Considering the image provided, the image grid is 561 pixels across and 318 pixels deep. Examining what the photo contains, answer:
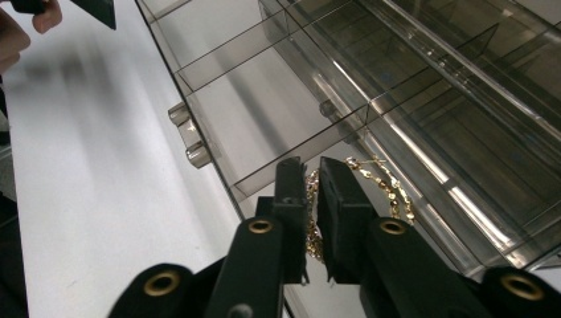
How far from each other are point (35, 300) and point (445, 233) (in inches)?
10.60

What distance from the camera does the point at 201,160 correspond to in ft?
0.41

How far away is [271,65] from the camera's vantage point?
0.820ft

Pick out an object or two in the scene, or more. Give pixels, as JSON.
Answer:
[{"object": "gold chain", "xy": [387, 184]}]

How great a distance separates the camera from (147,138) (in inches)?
9.36

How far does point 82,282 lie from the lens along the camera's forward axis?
19.4 centimetres

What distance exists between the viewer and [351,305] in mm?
165

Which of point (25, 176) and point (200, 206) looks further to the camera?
point (25, 176)

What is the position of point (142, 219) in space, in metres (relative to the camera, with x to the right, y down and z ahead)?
(-0.100, 0.044, 0.208)

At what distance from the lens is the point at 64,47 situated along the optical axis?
0.30 meters

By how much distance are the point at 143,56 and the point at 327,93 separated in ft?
0.61

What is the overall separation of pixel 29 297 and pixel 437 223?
0.27 metres

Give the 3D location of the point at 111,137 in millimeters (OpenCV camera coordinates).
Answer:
(-143, -19, 244)

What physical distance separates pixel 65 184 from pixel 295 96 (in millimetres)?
199

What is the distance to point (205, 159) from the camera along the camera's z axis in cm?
12.6

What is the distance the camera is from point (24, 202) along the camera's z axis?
229 mm

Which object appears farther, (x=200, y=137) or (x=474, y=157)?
(x=474, y=157)

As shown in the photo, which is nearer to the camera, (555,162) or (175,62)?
(555,162)
